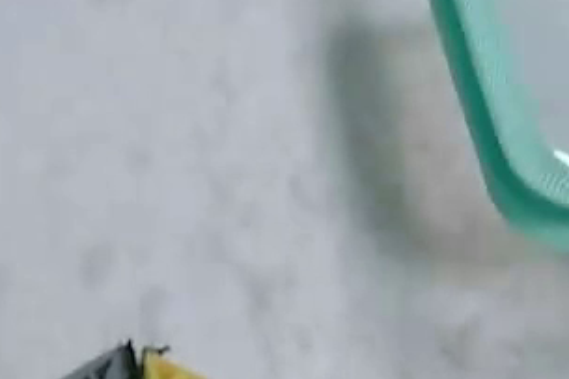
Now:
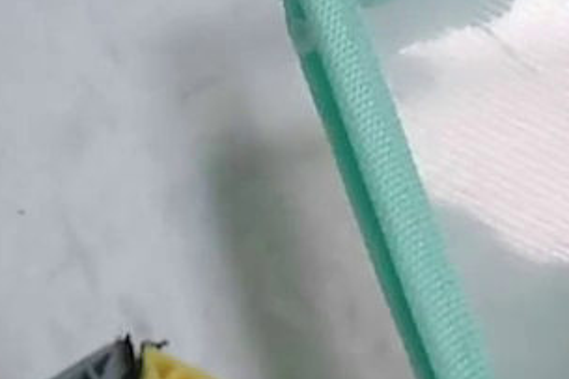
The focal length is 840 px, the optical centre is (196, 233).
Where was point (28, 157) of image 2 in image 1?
[196, 24]
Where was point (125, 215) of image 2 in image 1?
[263, 67]
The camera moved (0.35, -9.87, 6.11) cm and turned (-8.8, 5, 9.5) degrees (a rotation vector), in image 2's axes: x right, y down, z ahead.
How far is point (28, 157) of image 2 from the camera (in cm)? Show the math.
In image 1: (196, 24)
Lens distortion: small
With the camera's turn undone = (196, 24) rotated by (8.8, -5, -9.5) degrees = (73, -111)
Disparity in y = -111 - 157 = -268 px
Pixels from centre = -111 - 233 = -344 px
Depth = (focal length * move down - pixels from centre * move ahead) / disparity = (840 * (-9.87) - (-344) * 6.11) / (-268) = (-8290.8 - (-2101.84)) / (-268) = -6188.96 / (-268) = 23.1 cm
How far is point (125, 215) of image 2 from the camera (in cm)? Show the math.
In image 1: (263, 67)
Lens distortion: small
With the camera's turn undone = (263, 67) rotated by (8.8, -5, -9.5) degrees = (151, -75)
Disparity in y = -75 - 215 = -290 px
Pixels from centre = -75 - 233 = -308 px
Depth = (focal length * move down - pixels from centre * move ahead) / disparity = (840 * (-9.87) - (-308) * 6.11) / (-290) = (-8290.8 - (-1881.88)) / (-290) = -6408.92 / (-290) = 22.1 cm
